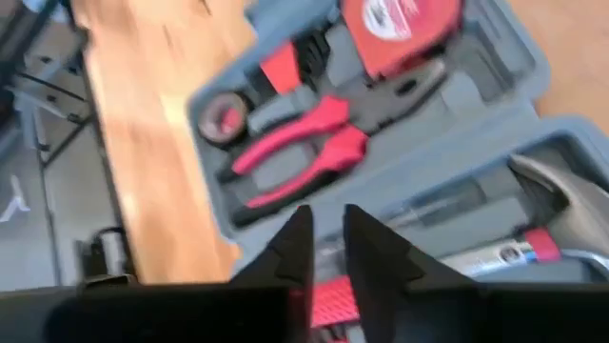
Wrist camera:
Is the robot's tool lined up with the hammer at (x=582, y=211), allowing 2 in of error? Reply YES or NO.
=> NO
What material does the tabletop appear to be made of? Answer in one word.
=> Wood
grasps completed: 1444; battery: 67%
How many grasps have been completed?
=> 1444 grasps
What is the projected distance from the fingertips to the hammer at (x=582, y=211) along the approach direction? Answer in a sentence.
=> The hammer at (x=582, y=211) is 0.6 in ahead.
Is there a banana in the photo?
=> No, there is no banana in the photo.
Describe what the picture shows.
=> An open grey tool case holding pliers with red and black handles, a roll of tape and other hand tools sits on a wooden table, with dark gripper parts at the bottom edge.
